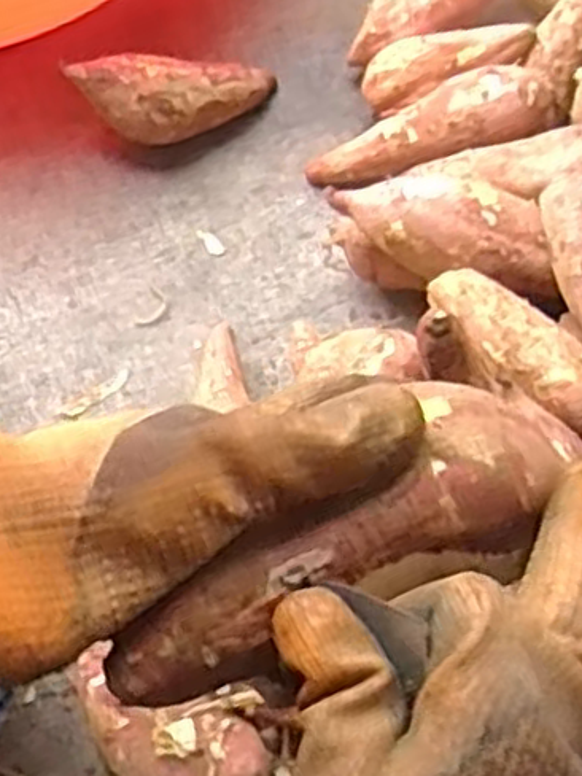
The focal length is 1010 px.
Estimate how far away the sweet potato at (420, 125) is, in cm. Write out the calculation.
Opposite edges: (306, 166), (554, 92)
Real size ≈ 21.7 cm
Size in pixels = √((554 − 306)² + (166 − 92)²) = 259 px
Depth = focal length × real size ÷ size in pixels = 1010 × 21.7 ÷ 259 = 84.6 cm
